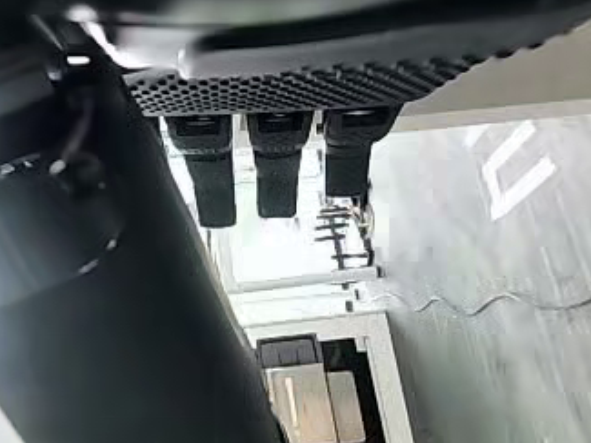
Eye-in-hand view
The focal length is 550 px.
depth from camera for the spot at (x=71, y=260)
Use centimeters. Digits only.

5.8

Estimate the camera's range to the spot at (x=199, y=334). Use centimeters. Digits only.

6.8

Estimate how far from the lens the spot at (x=177, y=367) is. Use centimeters. Digits only.

6.6

